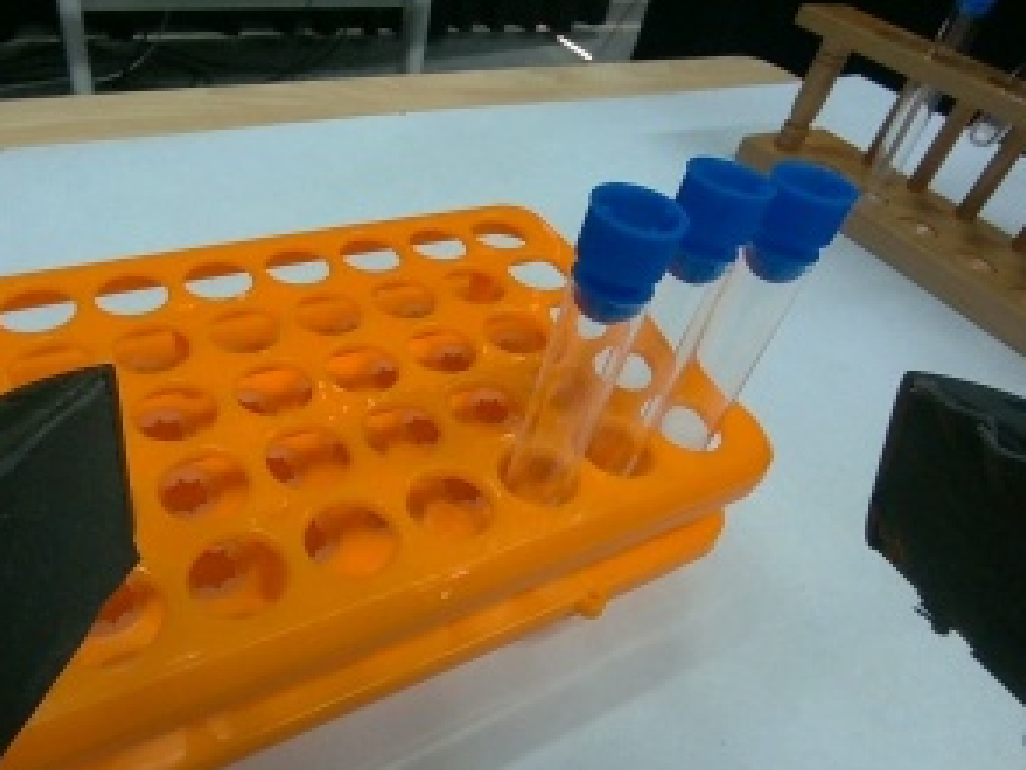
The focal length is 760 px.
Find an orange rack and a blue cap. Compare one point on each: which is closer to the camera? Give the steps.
Orange rack: at (327, 355), depth: about 18.8 cm
Blue cap: at (635, 218), depth: about 12.5 cm
Depths: 12.5 < 18.8
Closer to the camera: blue cap
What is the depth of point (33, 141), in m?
0.377
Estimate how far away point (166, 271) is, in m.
0.204
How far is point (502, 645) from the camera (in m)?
0.189
